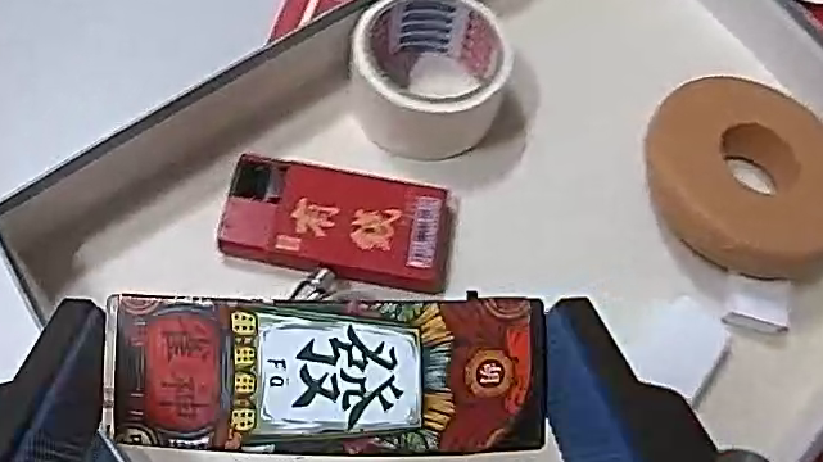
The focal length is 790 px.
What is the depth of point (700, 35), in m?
0.302
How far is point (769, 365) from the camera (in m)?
0.228
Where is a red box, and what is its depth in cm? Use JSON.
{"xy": [289, 213], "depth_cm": 24.1}
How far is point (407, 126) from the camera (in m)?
0.249
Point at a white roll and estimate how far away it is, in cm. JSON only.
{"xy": [432, 63], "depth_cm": 28.6}
